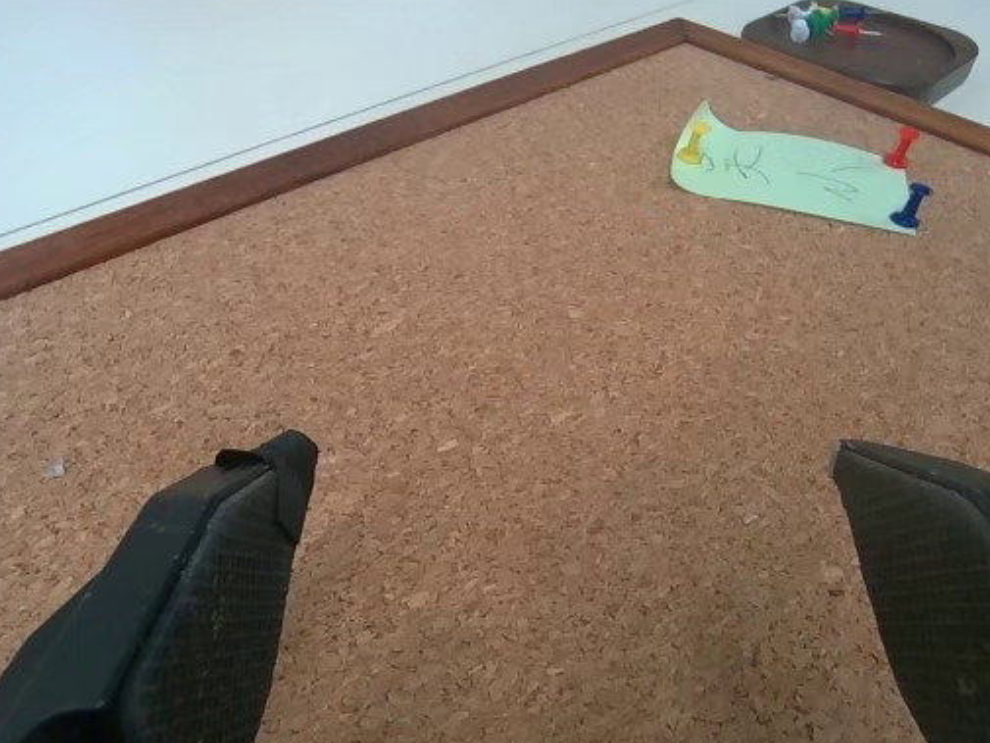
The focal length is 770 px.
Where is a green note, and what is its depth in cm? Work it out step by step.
Location: (794, 173)
Edge pixels: (679, 141), (900, 209)
Apparent span = √((900 - 679)² + (209 - 141)²) = 231 px
True span ≈ 7.2 cm
Distance from the camera = focal length · true span / apparent span = 770 · 7.2 / 231 = 24.0 cm
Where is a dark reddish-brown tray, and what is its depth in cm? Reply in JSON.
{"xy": [916, 59], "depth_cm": 33.1}
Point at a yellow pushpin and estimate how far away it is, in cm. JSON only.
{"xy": [691, 153], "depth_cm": 24.9}
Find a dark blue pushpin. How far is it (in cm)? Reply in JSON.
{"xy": [904, 218], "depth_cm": 22.7}
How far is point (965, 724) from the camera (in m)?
0.07
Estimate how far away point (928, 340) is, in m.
0.19
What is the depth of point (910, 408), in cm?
17.1
